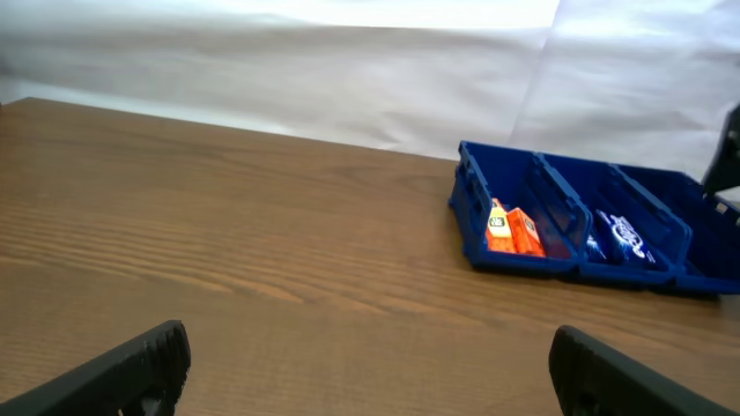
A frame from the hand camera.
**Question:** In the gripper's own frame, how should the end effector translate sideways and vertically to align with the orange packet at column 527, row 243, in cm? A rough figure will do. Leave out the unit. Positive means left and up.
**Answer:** -15, -13

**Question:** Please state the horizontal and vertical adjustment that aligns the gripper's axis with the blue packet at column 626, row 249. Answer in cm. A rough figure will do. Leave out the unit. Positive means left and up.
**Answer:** -25, -13

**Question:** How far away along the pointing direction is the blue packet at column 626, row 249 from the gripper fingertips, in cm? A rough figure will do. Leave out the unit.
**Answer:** 26

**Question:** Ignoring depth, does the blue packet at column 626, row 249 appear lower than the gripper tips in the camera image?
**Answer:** no

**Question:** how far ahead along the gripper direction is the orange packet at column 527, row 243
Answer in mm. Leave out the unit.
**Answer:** 270

